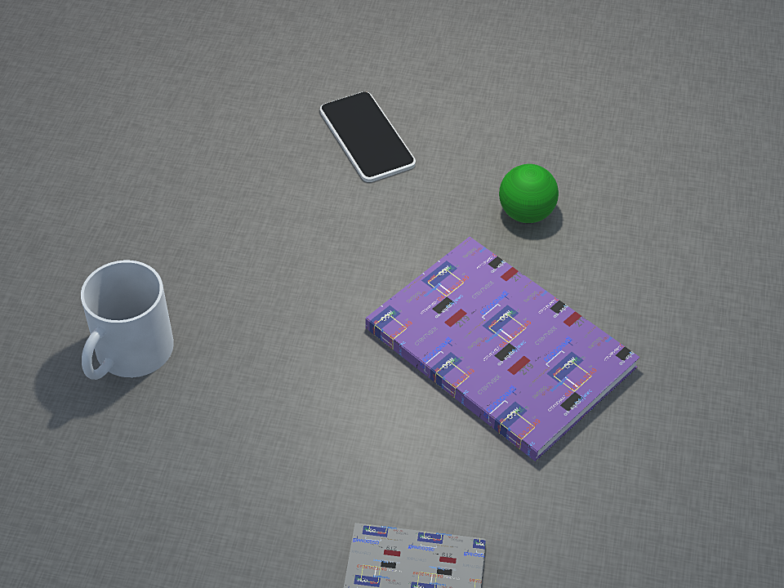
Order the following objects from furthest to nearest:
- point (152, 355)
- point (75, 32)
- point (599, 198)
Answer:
point (75, 32)
point (599, 198)
point (152, 355)

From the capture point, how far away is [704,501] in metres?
1.31

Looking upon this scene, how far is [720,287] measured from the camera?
148.6 cm

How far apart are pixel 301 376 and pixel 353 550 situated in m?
0.21

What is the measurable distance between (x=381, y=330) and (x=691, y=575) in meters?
0.40

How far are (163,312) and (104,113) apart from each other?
391mm

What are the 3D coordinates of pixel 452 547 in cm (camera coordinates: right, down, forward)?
(5.7, 23.7, 127.0)

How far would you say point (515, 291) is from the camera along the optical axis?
1457 millimetres

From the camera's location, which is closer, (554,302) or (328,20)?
(554,302)

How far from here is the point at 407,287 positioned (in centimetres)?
146.0

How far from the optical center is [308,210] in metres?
1.56

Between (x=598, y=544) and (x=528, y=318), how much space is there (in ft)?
0.87

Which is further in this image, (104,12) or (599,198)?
(104,12)

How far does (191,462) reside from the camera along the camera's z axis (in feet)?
4.39

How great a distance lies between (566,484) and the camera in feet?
4.35

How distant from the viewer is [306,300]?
147.2 centimetres

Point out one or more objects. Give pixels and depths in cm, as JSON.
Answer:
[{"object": "phone", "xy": [367, 136], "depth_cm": 162.2}, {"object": "mug", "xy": [130, 337], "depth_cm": 135.4}]

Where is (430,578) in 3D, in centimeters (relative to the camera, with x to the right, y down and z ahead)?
(3.6, 26.2, 124.9)
